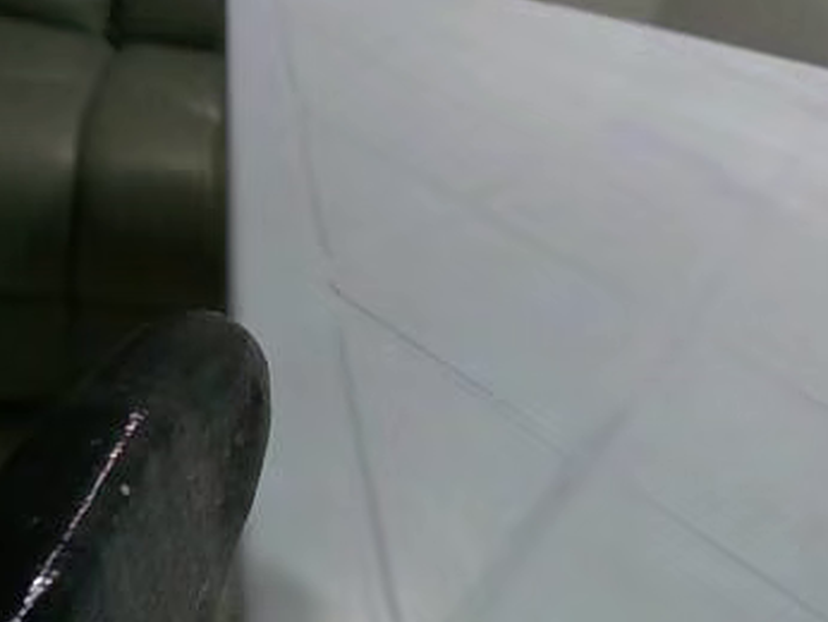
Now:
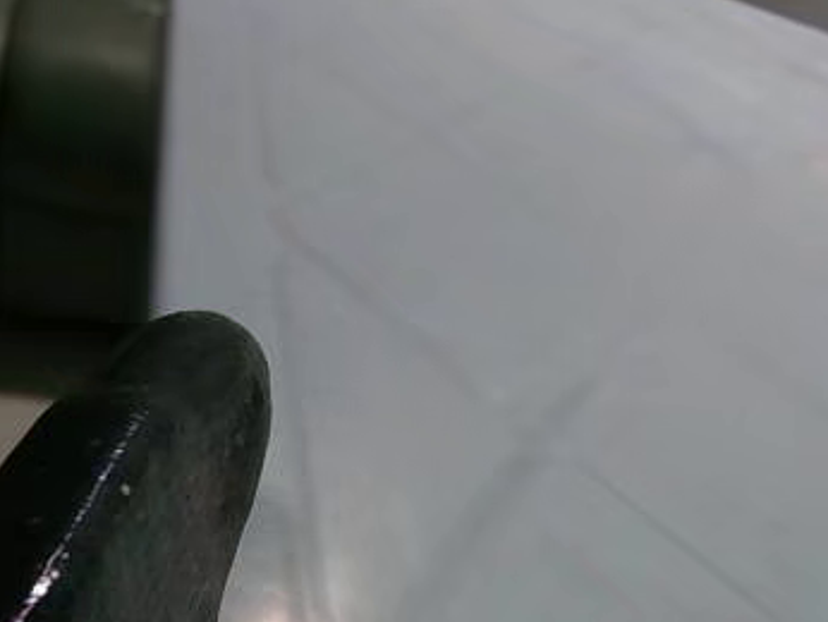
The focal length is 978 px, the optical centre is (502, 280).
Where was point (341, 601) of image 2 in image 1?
[408, 604]
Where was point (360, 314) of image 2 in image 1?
[413, 363]
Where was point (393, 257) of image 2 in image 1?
[441, 312]
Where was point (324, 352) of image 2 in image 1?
[383, 397]
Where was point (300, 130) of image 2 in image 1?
[350, 207]
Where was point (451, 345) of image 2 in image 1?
[497, 385]
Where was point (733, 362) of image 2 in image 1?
[764, 386]
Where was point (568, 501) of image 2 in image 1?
[611, 514]
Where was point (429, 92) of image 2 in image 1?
[466, 164]
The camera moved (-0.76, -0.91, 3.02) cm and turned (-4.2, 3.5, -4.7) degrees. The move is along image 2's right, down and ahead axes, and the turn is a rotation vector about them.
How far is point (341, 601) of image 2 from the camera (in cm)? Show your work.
Match in image 1: (408, 604)
Lens distortion: small
Without the rotation = (408, 604) rotated by (4.2, -3.5, 4.7) degrees = (327, 518)
Shift in y = 518 - 601 = -83 px
Pixels from centre = 518 - 280 = 238 px
Depth = (focal length × move down - pixels from centre × move ahead) / shift = (978 × (-0.91) - 238 × 3.02) / (-83) = (-889.98 - 718.76) / (-83) = -1608.74 / (-83) = 19.4 cm
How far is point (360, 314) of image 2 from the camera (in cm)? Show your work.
Match in image 1: (413, 363)
Lens distortion: small
Without the rotation = (413, 363) rotated by (4.2, -3.5, 4.7) degrees = (349, 281)
Shift in y = 281 - 314 = -33 px
Pixels from centre = 281 - 280 = 1 px
Depth = (focal length × move down - pixels from centre × move ahead) / shift = (978 × (-0.91) - 1 × 3.02) / (-33) = (-889.98 - 3.02) / (-33) = -893 / (-33) = 27.1 cm
